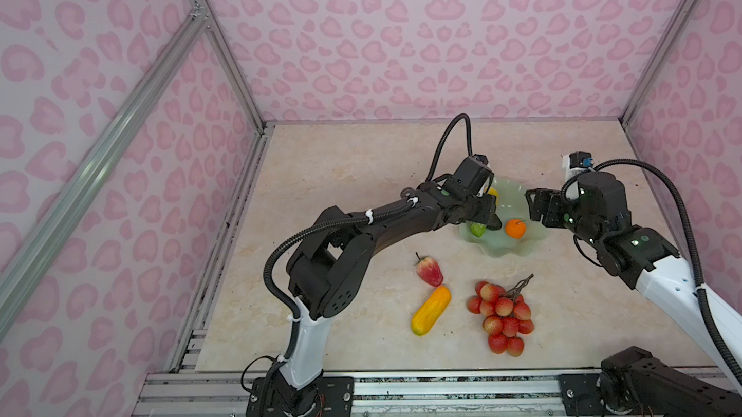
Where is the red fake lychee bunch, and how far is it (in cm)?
(507, 317), 79.6 cm
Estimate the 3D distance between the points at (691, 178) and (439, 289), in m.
0.715
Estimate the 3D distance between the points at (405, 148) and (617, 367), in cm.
75.9
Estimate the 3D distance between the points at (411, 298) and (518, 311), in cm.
24.0
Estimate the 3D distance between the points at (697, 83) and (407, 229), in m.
0.854
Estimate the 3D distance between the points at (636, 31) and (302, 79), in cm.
94.2
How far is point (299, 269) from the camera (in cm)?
53.2
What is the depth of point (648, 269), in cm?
52.2
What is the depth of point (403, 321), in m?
0.845
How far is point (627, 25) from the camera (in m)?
1.023
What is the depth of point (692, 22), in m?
0.969
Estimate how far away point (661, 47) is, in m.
1.050
